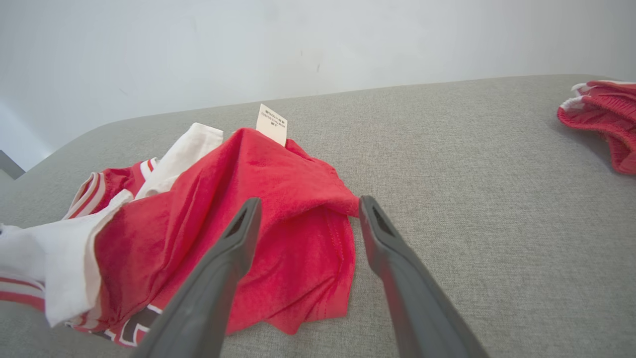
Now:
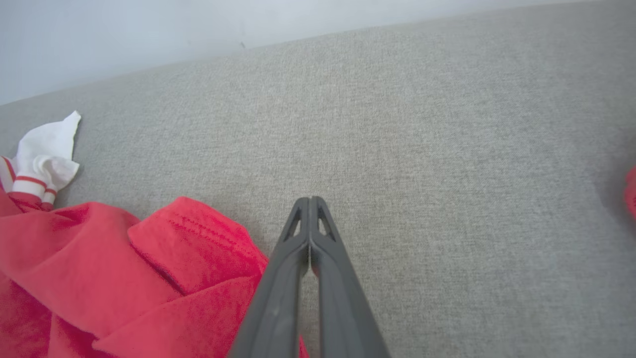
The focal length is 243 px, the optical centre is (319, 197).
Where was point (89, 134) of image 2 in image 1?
[233, 115]
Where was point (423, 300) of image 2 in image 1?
[456, 158]
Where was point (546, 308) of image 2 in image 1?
[526, 159]
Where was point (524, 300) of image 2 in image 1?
[512, 157]
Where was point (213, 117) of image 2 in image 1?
[320, 108]
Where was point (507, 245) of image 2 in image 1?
[499, 141]
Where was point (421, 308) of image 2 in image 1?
[455, 160]
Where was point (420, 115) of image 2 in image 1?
[444, 104]
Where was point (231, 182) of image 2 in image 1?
[336, 126]
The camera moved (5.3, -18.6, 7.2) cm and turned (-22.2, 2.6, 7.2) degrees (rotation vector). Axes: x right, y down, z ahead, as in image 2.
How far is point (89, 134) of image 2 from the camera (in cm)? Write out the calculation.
Match in image 1: (233, 115)
Lens distortion: too large to triangulate
Depth ≈ 23.7 cm
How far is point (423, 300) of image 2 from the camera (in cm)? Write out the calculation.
Match in image 1: (456, 158)
Lens distortion: small
With the camera's turn undone = (456, 158) rotated by (22.2, -2.6, -7.2) degrees = (450, 32)
Parallax in y = 32 − 300 = -268 px
Pixels from centre = 32 − 197 = -165 px
Depth = (focal length × move down − pixels from centre × move ahead) ÷ parallax = (243 × (-18.6) − (-165) × 7.2) ÷ (-268) = (-4519.8 − (-1188)) ÷ (-268) = -3331.8 ÷ (-268) = 12.4 cm
